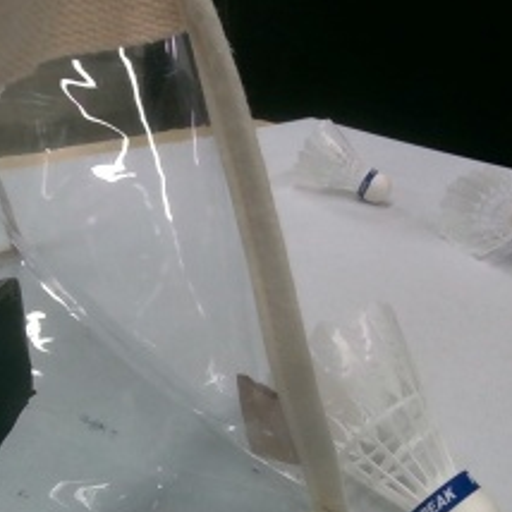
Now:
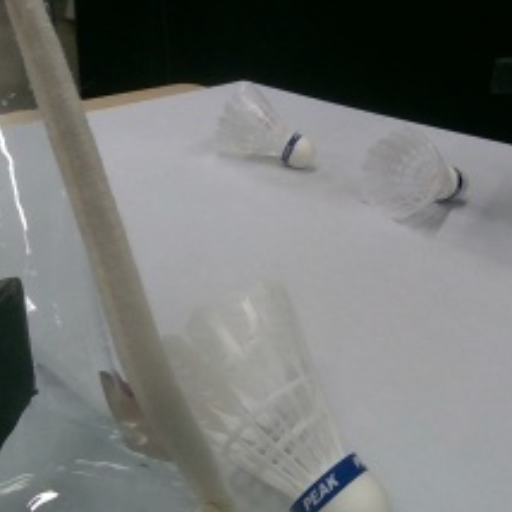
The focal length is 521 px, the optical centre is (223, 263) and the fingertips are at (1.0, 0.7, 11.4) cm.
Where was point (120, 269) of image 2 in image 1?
[279, 278]
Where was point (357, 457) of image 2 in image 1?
[470, 474]
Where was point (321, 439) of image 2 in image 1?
[435, 454]
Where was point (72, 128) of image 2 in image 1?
[248, 154]
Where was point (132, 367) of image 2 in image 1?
[280, 369]
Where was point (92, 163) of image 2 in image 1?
[262, 184]
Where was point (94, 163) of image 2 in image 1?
[264, 184]
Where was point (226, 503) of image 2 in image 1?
[340, 510]
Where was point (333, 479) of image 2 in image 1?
[451, 492]
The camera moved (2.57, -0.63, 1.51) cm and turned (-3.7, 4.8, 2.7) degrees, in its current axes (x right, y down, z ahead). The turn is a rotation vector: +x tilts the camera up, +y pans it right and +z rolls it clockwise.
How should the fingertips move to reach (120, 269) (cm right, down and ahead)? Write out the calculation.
Match in image 1: (279, 278)
Lens distortion: small
With the camera's turn undone = (279, 278) rotated by (3.7, -4.8, -2.7) degrees = (235, 243)
Parallax in x = 235 - 120 = 115 px
Pixels from centre = 235 - 223 = 12 px
Depth = (focal length * move right - pixels from centre * move ahead) / parallax = (521 * 2.57 - 12 * 1.51) / 115 = (1338.97 - 18.12) / 115 = 1320.85 / 115 = 11.5 cm
Right of the camera = (x - centre x) * depth / focal length = (120 - 223) * 11.5 / 521 = -2.3 cm
Down from the camera = (y - centre y) * depth / focal length = (269 - 263) * 11.5 / 521 = 0.1 cm
Offset = (right, down, depth) - fingertips = (-2.3, 0.1, 11.5) - (1.0, 0.7, 11.4) = (-3.3, -0.6, 0.1) cm
Between the fingers? maybe
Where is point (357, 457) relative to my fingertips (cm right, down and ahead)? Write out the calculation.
Match in image 1: (470, 474)
Lens distortion: small
With the camera's turn undone = (470, 474) rotated by (3.7, -4.8, -2.7) degrees = (422, 419)
Parallax in x = 422 - 357 = 65 px
Pixels from centre = 422 - 223 = 199 px
Depth = (focal length * move right - pixels from centre * move ahead) / parallax = (521 * 2.57 - 199 * 1.51) / 65 = (1338.97 - 300.49) / 65 = 1038.48 / 65 = 16.0 cm
Right of the camera = (x - centre x) * depth / focal length = (357 - 223) * 16.0 / 521 = 4.1 cm
Down from the camera = (y - centre y) * depth / focal length = (457 - 263) * 16.0 / 521 = 6.0 cm
Offset = (right, down, depth) - fingertips = (4.1, 6.0, 16.0) - (1.0, 0.7, 11.4) = (3.1, 5.3, 4.6) cm
Between the fingers? no
